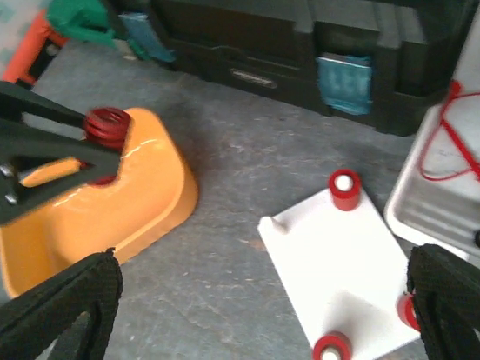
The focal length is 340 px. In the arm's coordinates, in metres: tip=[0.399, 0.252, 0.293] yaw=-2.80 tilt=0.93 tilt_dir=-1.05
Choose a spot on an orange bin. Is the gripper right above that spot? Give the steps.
Orange bin: at (162, 194)
Where the gripper would land: (323, 297)
Gap right in the image: about -0.196 m
Gap up in the image: about 0.124 m
Image right, in the arm's axes = (cos(yaw), sin(yaw)) = (cos(-2.80), sin(-2.80)) = (-0.942, -0.335)
Image up, in the arm's axes = (-sin(yaw), cos(yaw)) = (0.335, -0.942)
Move = gap right * image right + gap up * image up = -0.196 * (-0.942, -0.335) + 0.124 * (0.335, -0.942) = (0.226, -0.051) m
Goal = tip + move = (0.399, 0.252) + (0.226, -0.051) = (0.625, 0.201) m
Length of the move = sqrt(0.226^2 + (-0.051)^2) = 0.232 m
Lined up (within 0.02 m)? 0.232 >= 0.02, so no
